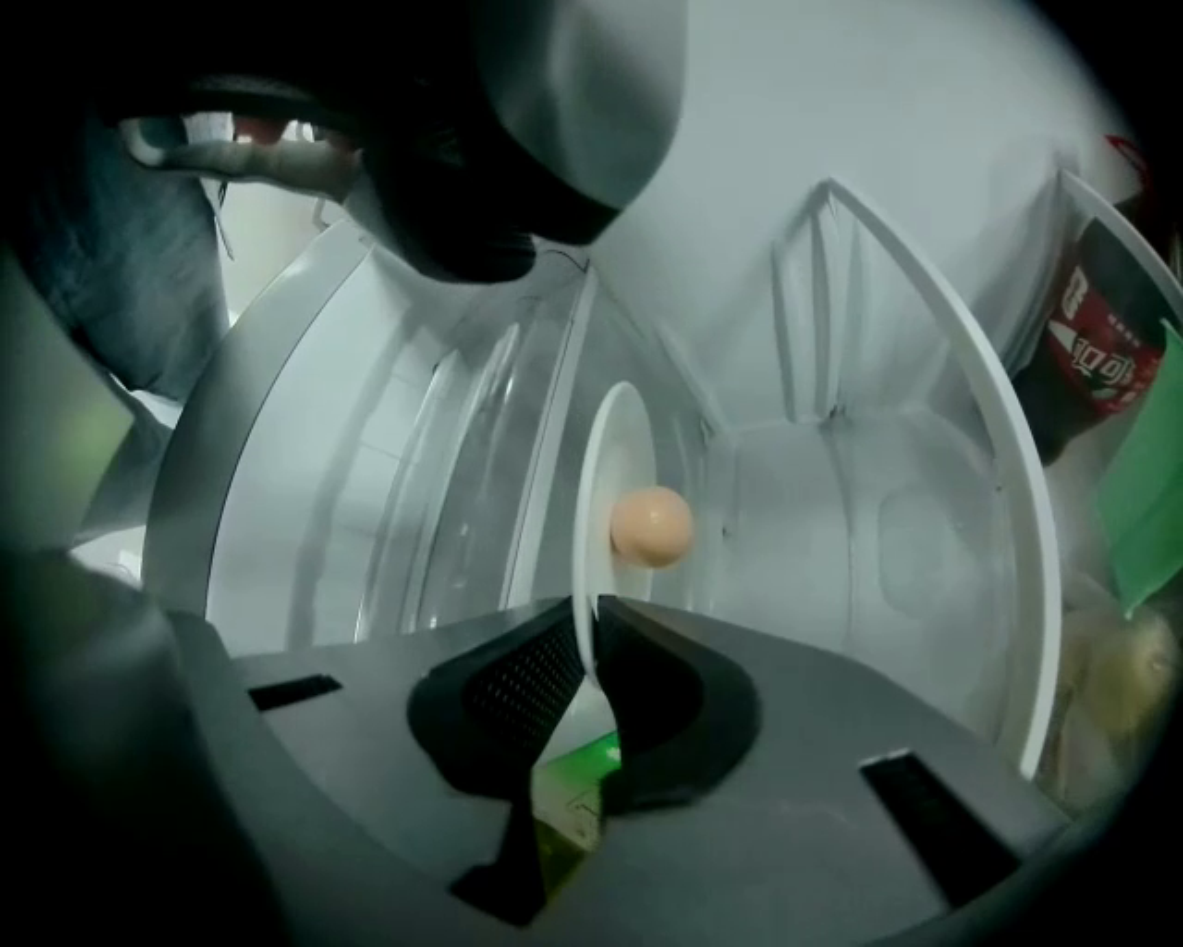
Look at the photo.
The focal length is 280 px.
Could you tell me the width of the egg near (651, 520)? Answer in a sentence. Answer: That'd be about 3.9 centimetres.
So how far away from us is the egg near (651, 520) in this picture? Answer in a sentence. Answer: That's 12.8 centimetres.
